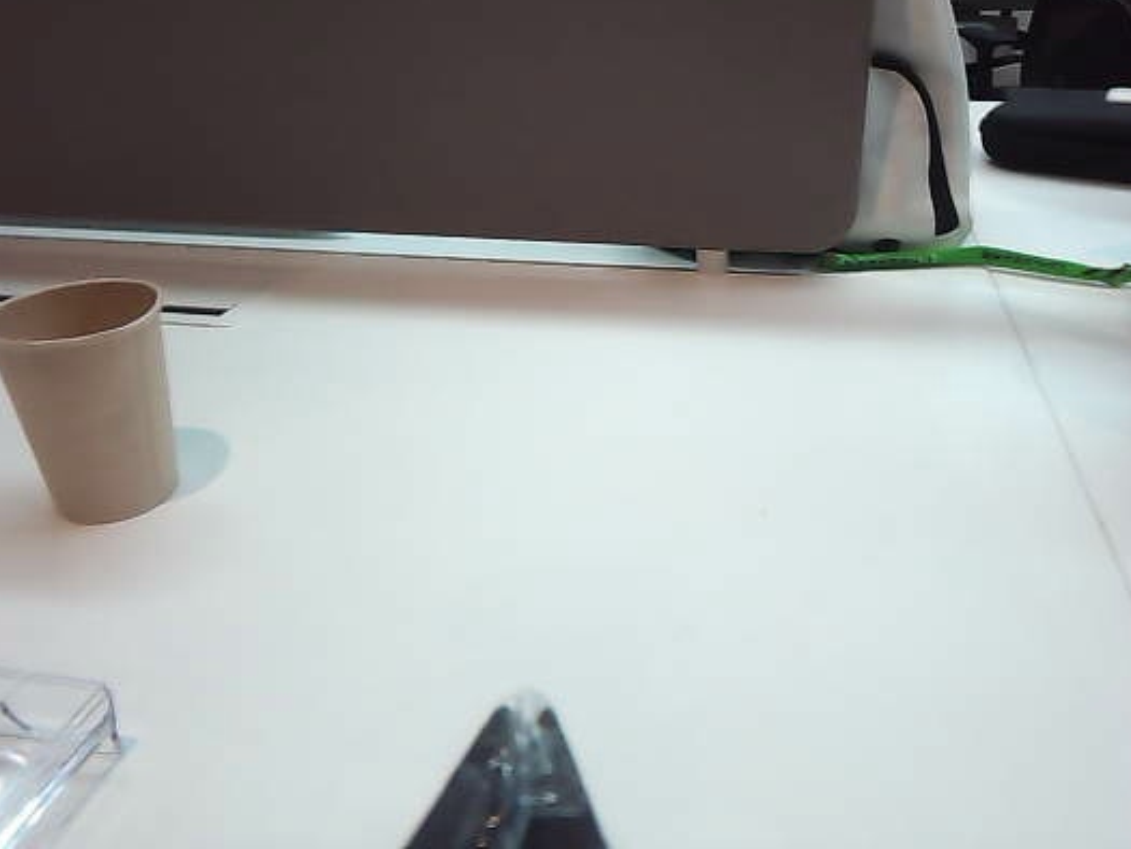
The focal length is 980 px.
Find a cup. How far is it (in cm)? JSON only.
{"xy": [78, 343], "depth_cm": 39.4}
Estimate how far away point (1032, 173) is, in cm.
96.5
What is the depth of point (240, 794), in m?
0.300
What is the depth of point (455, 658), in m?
0.353
